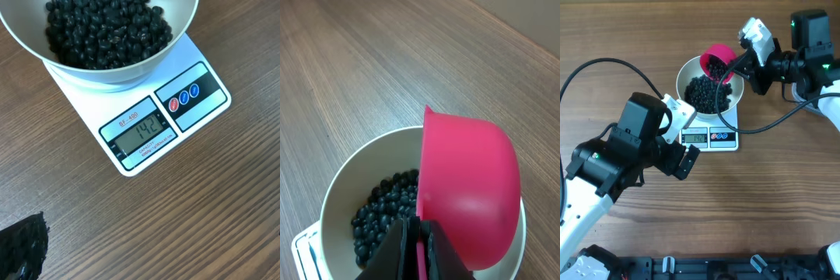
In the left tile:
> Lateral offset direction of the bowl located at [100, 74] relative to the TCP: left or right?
left
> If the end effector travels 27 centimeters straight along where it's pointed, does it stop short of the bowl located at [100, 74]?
no
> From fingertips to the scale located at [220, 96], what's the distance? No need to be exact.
22 centimeters
